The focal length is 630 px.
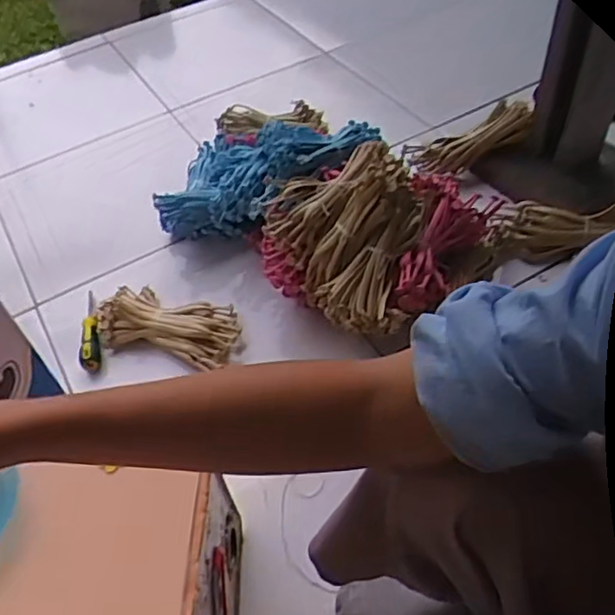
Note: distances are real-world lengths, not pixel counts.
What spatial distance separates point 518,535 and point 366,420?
0.098 metres

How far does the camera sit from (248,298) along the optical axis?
1108 mm

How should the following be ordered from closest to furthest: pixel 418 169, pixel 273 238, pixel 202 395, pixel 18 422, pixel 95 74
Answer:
1. pixel 18 422
2. pixel 202 395
3. pixel 273 238
4. pixel 418 169
5. pixel 95 74

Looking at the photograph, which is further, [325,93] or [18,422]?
[325,93]

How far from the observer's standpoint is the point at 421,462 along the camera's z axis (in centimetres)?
35.1

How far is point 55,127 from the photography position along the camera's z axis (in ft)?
4.715

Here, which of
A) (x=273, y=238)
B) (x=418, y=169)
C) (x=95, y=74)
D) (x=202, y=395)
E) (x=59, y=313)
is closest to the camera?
(x=202, y=395)

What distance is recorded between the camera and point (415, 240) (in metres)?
0.820

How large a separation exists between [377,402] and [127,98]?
1354mm

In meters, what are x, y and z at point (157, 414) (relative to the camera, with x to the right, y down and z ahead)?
(-0.081, 0.058, 0.342)

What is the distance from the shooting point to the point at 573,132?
3.086 feet

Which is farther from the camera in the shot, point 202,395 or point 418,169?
point 418,169

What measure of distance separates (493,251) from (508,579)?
2.084 feet

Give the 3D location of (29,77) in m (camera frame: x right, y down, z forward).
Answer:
(-0.620, -0.512, 1.407)

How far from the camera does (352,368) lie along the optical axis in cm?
36.5

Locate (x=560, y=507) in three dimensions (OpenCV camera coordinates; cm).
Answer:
(12.8, 10.1, 32.0)

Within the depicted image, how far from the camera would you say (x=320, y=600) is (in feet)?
2.216

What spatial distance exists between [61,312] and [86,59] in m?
0.798

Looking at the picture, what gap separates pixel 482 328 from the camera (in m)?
0.301

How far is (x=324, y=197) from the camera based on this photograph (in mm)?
832

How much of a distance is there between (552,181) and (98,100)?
103.5 centimetres

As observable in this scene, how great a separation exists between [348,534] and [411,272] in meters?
0.396
